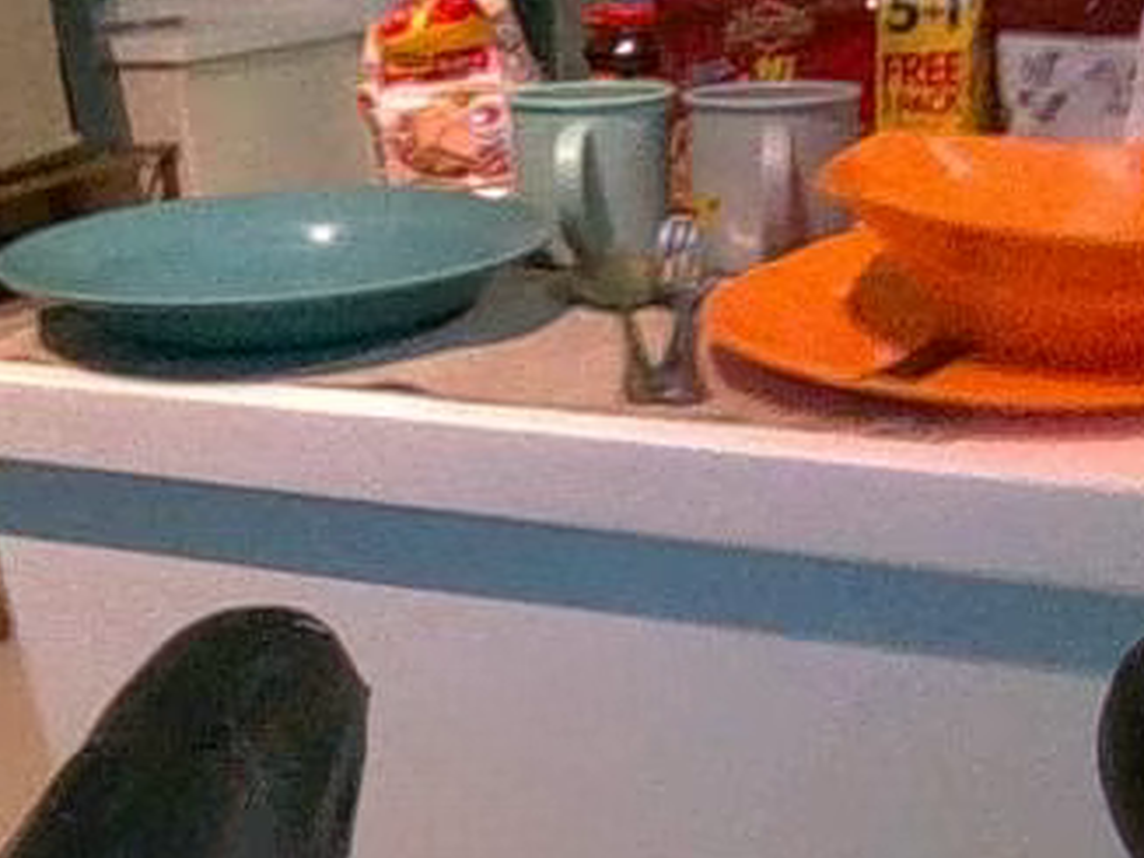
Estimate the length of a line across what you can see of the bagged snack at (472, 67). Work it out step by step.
True size ≈ 9.8 cm
Edge pixels: (367, 60), (538, 72)
Size in pixels = √((538 − 367)² + (72 − 60)²) = 171 px
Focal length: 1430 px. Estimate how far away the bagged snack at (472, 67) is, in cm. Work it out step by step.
Distance from the camera = focal length × true size ÷ size in pixels = 1430 × 9.8 ÷ 171 = 82.0 cm
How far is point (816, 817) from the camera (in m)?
0.501
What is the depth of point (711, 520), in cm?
44.8
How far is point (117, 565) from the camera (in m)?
0.570
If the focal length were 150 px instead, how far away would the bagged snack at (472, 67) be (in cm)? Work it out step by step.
Distance from the camera = focal length × true size ÷ size in pixels = 150 × 9.8 ÷ 171 = 8.6 cm
